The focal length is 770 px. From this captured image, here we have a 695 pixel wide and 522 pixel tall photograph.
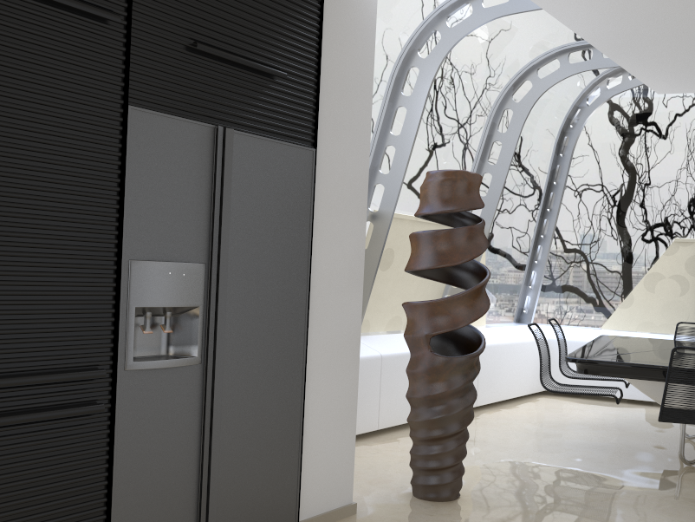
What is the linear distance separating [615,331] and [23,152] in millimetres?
6983

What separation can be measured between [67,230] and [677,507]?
141 inches

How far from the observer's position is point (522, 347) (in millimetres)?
7670

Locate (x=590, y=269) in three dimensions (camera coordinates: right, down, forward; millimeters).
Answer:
(2685, 90, 8393)

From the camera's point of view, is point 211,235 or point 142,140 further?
point 211,235

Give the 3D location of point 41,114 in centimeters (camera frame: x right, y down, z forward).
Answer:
(-99, -47, 254)

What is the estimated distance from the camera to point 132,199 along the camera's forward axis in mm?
2813

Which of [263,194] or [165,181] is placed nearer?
[165,181]

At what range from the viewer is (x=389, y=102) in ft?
18.9

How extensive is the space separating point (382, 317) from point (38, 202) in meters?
4.26

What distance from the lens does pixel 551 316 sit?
343 inches

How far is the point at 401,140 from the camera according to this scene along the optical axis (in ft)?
18.8

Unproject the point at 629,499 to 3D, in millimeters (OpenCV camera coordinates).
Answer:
(1645, 1387, 4375)

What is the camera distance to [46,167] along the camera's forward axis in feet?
8.39

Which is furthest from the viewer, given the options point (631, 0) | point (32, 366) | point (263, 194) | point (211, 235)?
point (631, 0)

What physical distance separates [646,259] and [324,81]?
5.64 m

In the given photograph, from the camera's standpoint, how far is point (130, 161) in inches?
110

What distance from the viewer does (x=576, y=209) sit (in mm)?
8295

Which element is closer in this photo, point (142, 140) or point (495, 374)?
point (142, 140)

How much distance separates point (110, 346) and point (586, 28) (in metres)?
3.76

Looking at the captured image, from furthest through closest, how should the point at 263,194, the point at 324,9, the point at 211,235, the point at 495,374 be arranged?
the point at 495,374 > the point at 324,9 > the point at 263,194 > the point at 211,235

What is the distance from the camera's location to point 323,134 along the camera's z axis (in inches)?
144

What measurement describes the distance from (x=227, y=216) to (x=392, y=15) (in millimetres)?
2766
